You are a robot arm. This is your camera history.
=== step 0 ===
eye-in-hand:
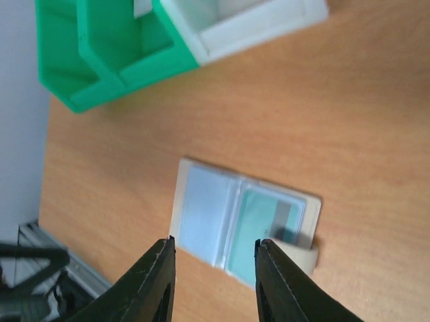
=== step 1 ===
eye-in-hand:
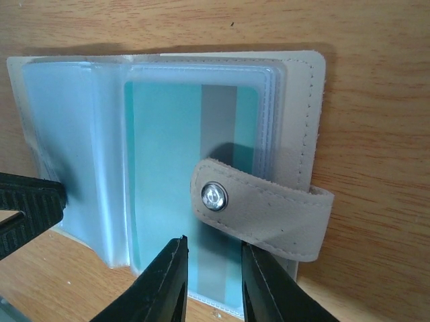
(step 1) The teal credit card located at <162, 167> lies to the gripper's left.
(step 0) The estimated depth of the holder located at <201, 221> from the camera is 28 cm.
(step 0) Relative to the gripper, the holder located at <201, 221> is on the left.
